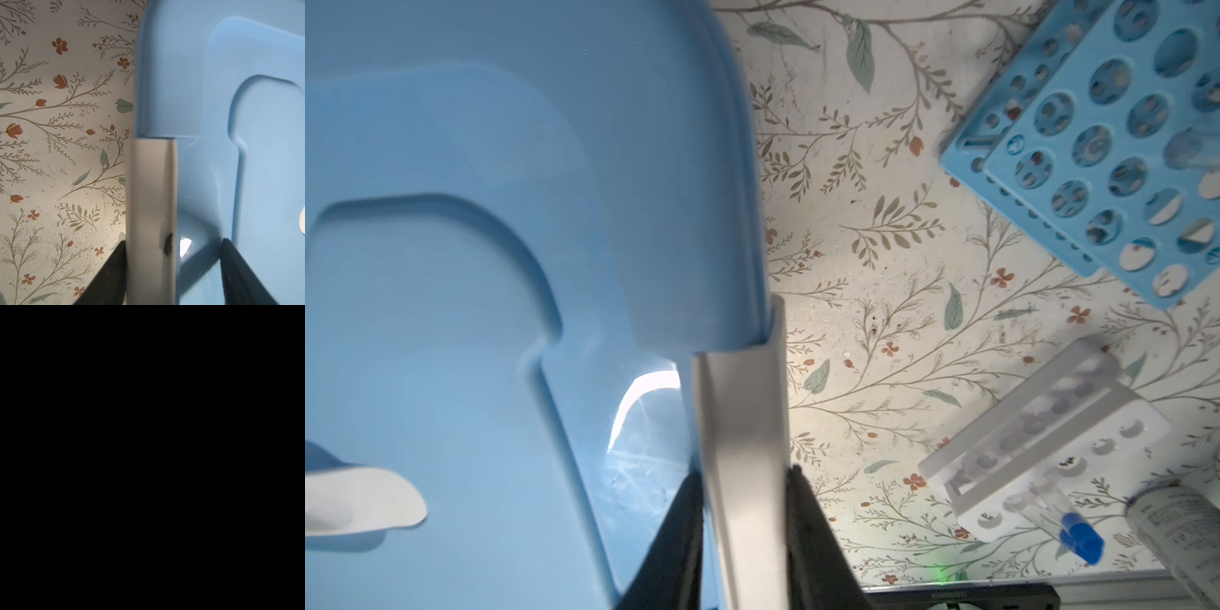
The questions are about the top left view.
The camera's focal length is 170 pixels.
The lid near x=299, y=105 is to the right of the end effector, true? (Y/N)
Y
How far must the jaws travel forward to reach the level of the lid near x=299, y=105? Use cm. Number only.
4
